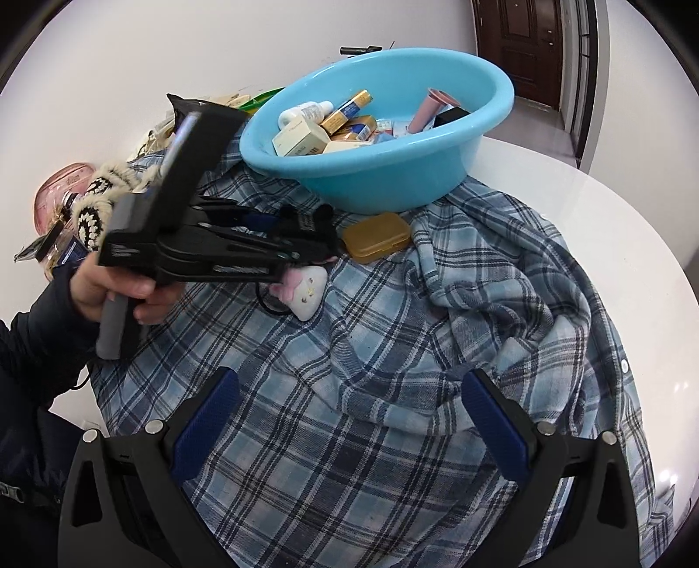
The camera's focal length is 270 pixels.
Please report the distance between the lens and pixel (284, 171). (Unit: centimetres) 18.9 cm
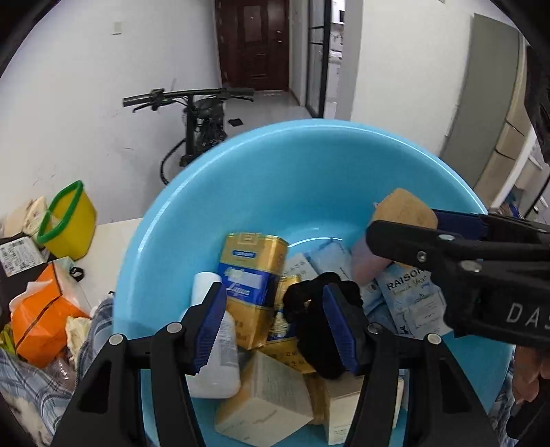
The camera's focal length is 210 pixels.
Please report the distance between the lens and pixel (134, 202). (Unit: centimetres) 89.2 cm
